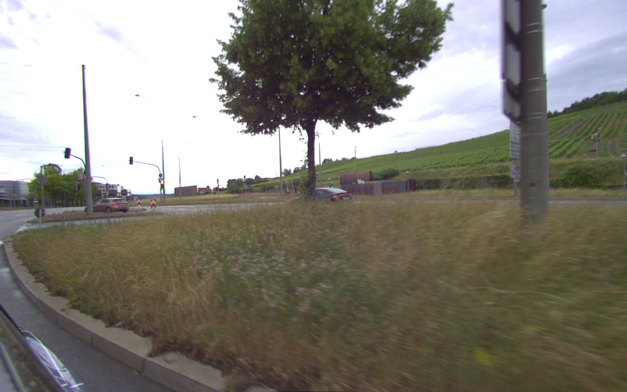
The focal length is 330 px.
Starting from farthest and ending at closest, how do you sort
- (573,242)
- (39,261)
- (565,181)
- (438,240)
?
(565,181)
(39,261)
(438,240)
(573,242)

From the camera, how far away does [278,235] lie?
242 inches

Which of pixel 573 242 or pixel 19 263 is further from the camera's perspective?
pixel 19 263

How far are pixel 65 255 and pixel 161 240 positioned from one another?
1.89 metres

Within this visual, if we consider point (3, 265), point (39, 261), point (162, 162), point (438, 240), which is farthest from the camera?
point (162, 162)

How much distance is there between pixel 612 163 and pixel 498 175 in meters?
13.2

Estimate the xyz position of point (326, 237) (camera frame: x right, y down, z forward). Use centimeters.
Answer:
(33, 75, 593)

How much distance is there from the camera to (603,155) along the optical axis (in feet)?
181

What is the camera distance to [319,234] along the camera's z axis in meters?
6.02

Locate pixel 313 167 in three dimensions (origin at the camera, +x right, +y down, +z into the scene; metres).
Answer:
(0.14, -0.84, 10.12)

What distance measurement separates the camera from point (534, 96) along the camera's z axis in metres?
5.29

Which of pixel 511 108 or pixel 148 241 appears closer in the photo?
pixel 511 108

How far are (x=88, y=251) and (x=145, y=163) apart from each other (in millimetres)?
44205

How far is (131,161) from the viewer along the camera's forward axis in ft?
145

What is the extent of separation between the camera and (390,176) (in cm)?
7285

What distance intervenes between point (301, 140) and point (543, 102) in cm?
641

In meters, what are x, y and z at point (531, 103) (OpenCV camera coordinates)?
(3.63, -1.45, 5.31)

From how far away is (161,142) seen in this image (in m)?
61.6

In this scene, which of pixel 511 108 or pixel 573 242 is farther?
pixel 511 108

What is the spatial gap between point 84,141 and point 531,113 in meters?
30.4

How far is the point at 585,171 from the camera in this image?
41640 mm

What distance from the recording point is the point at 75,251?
663 cm

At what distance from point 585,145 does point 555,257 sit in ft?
315
